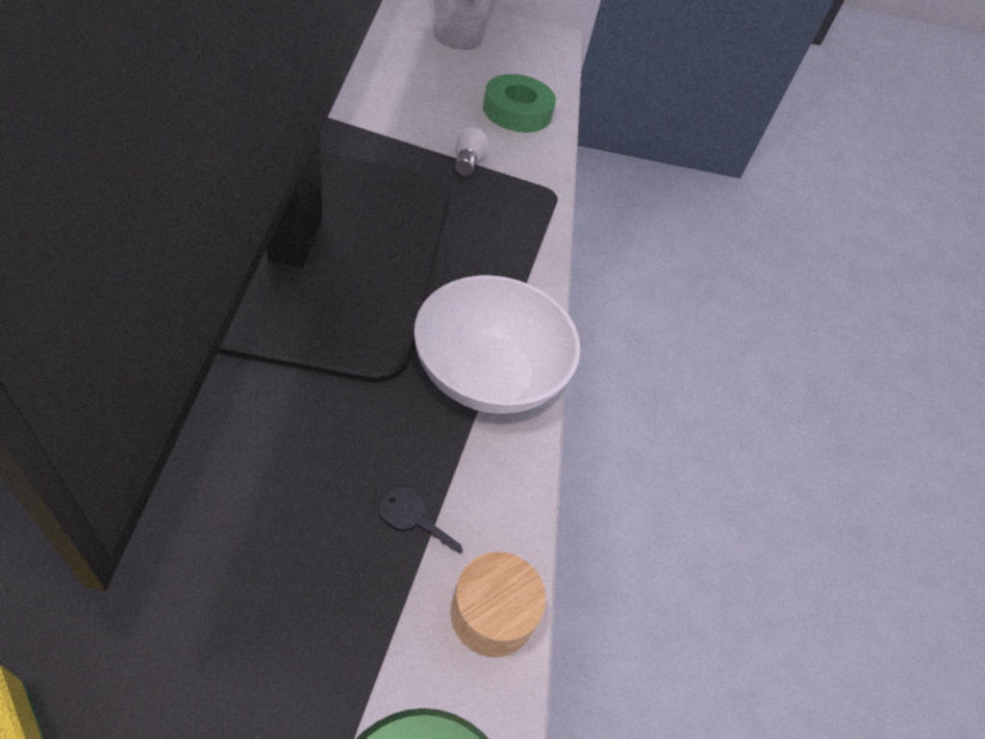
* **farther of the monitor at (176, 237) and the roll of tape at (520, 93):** The roll of tape.
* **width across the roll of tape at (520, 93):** 7 cm.
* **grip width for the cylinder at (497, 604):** 5 cm.
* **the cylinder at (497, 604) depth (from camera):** 38 cm.
